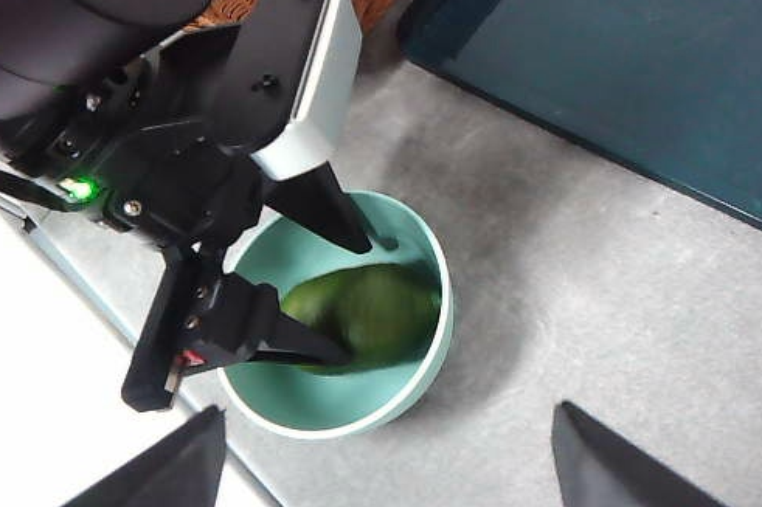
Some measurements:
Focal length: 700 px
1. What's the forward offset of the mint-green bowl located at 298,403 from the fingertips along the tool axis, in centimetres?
18.5
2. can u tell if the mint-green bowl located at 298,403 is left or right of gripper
left
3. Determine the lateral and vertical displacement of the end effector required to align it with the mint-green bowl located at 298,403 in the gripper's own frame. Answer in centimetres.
left: 4.4; down: 11.5
